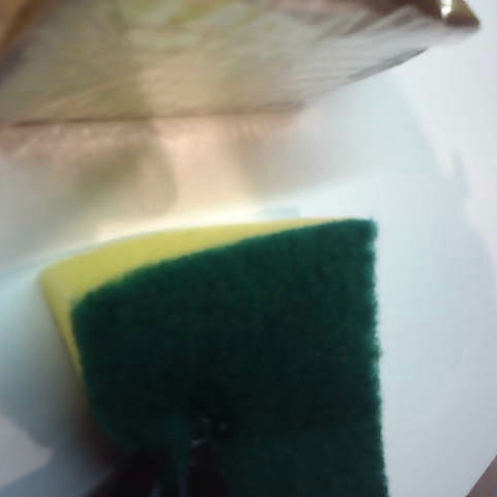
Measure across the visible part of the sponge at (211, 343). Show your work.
Actual size ≈ 5.1 cm
Edges: (207, 228), (217, 459)
Size in pixels = √((217 - 207)² + (459 - 228)²) = 231 px
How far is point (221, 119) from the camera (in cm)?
12.2
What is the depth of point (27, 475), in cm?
8.8
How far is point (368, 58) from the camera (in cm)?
10.8
